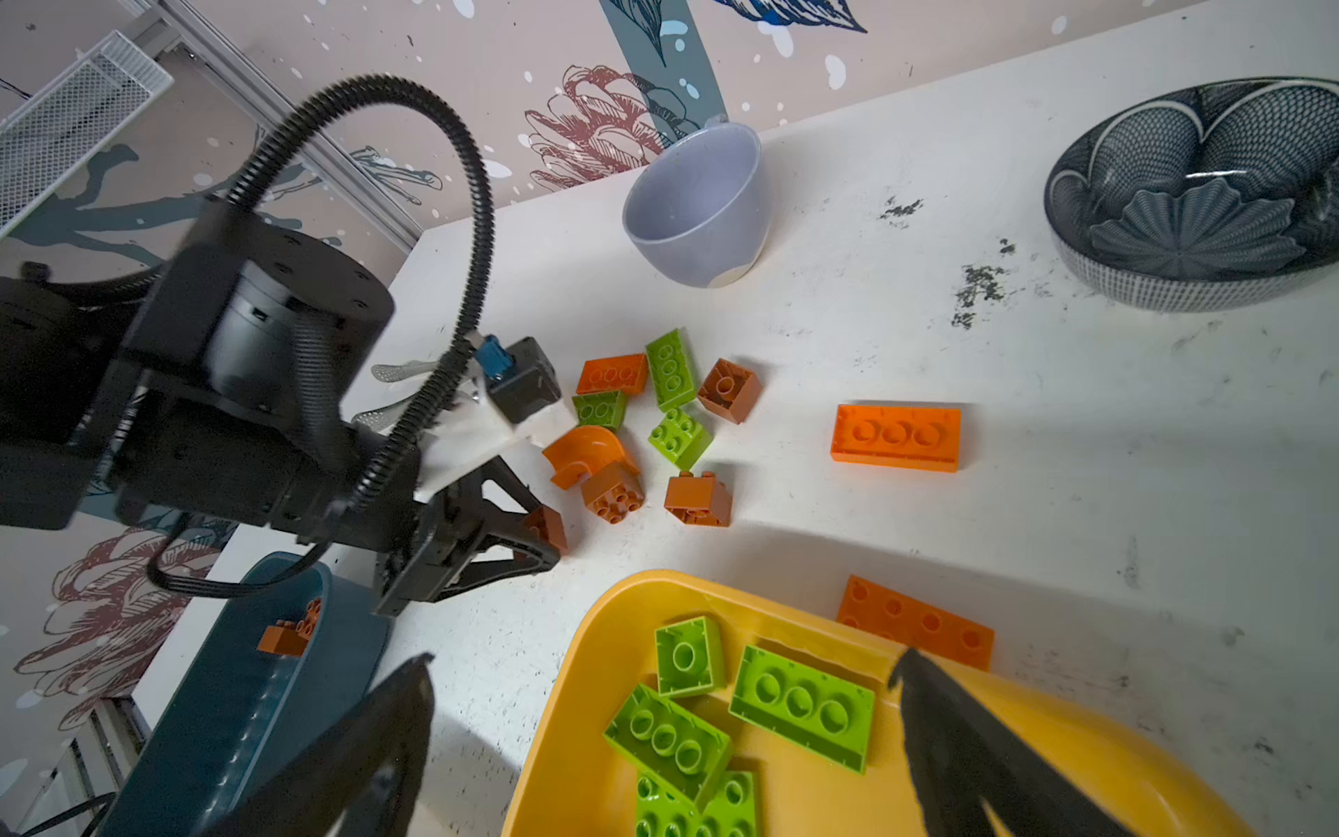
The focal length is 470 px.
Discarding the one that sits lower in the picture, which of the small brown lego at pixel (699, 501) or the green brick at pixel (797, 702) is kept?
The small brown lego

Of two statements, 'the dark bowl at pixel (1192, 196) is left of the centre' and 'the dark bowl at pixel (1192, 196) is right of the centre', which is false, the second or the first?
The first

